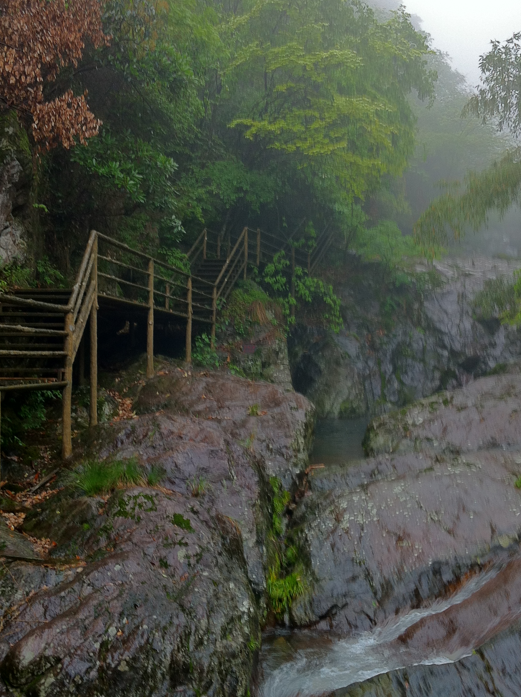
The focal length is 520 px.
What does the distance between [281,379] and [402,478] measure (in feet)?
24.8

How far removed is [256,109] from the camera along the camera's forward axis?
15582 mm

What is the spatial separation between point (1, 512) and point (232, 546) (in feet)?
7.62

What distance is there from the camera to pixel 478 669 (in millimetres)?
3721

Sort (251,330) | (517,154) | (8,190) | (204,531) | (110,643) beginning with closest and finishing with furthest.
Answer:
1. (110,643)
2. (204,531)
3. (8,190)
4. (517,154)
5. (251,330)

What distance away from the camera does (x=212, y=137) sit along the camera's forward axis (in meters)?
15.5

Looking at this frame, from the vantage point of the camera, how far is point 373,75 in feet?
51.5

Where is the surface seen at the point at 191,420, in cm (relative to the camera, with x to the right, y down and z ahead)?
(-89, 93, 683)

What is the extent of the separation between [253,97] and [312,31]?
267 centimetres

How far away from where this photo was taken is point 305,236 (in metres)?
18.7

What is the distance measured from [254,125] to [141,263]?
19.0ft

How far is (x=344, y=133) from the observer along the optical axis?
14.5 metres

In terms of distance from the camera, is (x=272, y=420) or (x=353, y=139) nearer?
(x=272, y=420)

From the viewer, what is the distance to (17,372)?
666 cm

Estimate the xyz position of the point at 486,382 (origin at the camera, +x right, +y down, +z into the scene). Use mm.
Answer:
(4416, 660, 10036)

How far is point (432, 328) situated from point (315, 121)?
8151 mm

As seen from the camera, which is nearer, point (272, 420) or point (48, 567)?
point (48, 567)

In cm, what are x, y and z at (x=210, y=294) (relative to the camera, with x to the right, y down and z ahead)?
(-126, -136, 1315)

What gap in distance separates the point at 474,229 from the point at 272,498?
8.63m

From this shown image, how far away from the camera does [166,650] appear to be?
362cm

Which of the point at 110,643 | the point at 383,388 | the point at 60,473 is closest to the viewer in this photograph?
the point at 110,643

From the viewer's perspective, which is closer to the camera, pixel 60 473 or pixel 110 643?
pixel 110 643

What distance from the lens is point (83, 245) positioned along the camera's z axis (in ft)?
34.1
